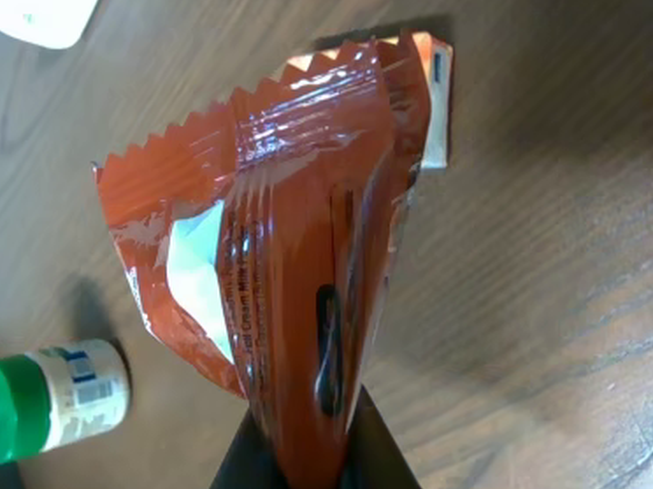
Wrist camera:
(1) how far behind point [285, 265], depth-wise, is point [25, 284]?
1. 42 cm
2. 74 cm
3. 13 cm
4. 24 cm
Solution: 1
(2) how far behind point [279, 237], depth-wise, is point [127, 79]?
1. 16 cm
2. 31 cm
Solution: 2
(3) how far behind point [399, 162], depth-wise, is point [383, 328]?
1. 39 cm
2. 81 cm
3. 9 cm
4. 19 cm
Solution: 4
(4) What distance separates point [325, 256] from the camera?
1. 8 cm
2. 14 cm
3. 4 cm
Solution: 1
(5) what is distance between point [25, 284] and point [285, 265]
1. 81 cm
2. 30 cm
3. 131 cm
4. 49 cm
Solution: 4
